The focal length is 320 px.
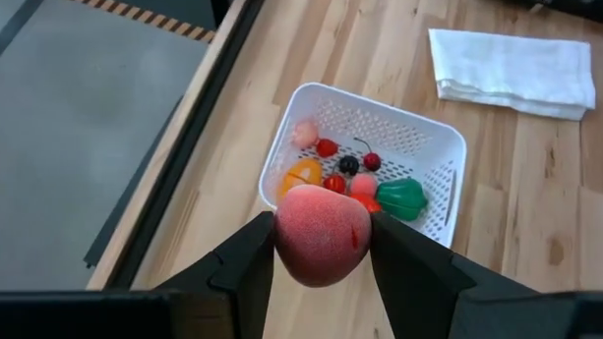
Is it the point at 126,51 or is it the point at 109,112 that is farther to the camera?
the point at 126,51

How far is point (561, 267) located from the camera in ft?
1.27

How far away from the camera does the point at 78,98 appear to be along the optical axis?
138.9 centimetres

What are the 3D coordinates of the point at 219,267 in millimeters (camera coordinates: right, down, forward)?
(-17, 20, 65)

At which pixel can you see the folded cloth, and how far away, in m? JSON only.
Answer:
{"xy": [513, 60], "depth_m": 0.473}

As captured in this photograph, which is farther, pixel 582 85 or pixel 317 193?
pixel 582 85

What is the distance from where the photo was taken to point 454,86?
44.4 centimetres

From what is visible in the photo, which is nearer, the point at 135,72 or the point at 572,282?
the point at 572,282

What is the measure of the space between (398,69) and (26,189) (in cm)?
148.3

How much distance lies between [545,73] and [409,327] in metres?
0.54

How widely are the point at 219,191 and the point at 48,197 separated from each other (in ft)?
4.08

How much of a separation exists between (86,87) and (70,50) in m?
0.23

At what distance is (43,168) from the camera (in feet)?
4.19

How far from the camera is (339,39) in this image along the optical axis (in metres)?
0.48

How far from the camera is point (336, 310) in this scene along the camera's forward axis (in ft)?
1.17

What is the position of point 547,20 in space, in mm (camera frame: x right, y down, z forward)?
(398, -242, 517)

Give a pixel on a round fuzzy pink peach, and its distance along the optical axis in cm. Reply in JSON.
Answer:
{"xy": [320, 243], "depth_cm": 9.3}

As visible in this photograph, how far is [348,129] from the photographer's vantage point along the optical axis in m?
0.40

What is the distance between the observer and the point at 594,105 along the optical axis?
451 mm
